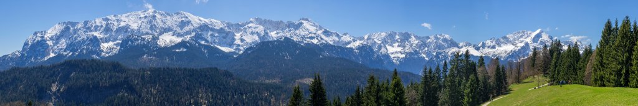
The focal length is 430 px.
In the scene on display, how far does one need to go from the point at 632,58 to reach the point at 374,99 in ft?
130

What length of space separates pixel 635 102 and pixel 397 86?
32016mm

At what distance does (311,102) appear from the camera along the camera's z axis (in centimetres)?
6544

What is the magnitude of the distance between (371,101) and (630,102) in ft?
128

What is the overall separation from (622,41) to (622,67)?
14.8 ft

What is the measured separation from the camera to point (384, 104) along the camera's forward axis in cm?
6988

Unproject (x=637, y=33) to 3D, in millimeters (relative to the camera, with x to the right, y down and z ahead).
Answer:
(51269, -3164, 69125)

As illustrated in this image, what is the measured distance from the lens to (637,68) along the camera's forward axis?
205 ft

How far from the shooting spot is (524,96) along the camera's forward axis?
73.9 m

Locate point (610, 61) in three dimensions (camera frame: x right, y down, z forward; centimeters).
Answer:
(4788, 138, 7050)

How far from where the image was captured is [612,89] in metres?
57.5

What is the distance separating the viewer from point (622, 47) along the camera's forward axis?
69000 mm

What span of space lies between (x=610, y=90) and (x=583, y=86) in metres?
17.6

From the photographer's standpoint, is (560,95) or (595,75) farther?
(595,75)

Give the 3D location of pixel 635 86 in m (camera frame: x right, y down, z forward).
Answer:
(46.43, 4.99, 62.97)

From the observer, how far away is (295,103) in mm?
63344

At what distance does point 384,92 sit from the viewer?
7200cm

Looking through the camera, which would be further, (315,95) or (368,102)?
(368,102)

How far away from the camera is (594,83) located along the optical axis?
75.6 meters

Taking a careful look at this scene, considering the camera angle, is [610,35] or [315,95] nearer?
[315,95]

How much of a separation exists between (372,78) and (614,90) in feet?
118
